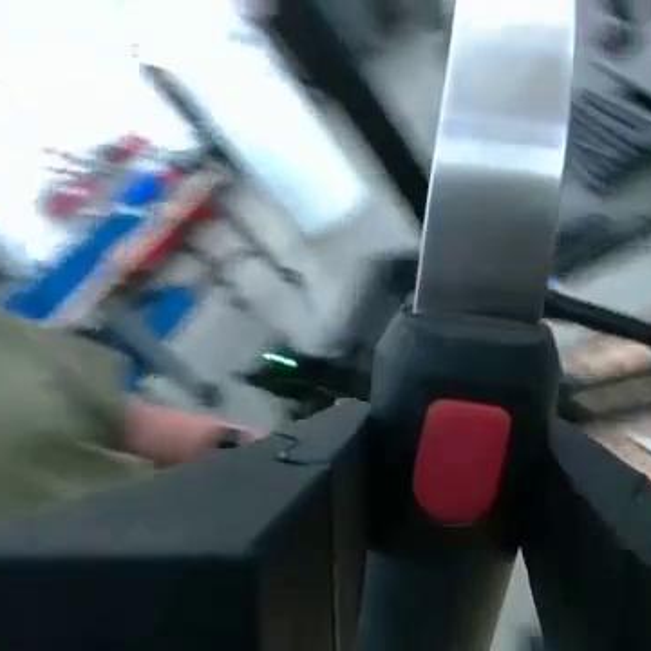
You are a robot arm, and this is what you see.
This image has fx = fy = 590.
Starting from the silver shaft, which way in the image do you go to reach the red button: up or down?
down
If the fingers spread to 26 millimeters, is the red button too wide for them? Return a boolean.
false
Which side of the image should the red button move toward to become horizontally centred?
left
